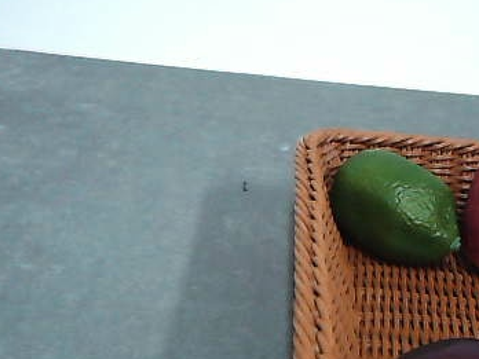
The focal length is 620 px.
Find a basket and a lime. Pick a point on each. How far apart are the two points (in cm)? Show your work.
Basket: at (364, 308), depth ≈ 33.2 cm
Lime: at (394, 211), depth ≈ 34.4 cm
Difference across the image ≈ 5.6 cm
Depth difference = 34.4 − 33.2 = 1.2 cm
Straight-line distance = √(difference across the image² + depth difference²) = √(5.6² + 1.2²) = 5.7 cm
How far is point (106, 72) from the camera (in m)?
0.666
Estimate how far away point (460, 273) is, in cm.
37.4
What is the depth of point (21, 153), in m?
0.477
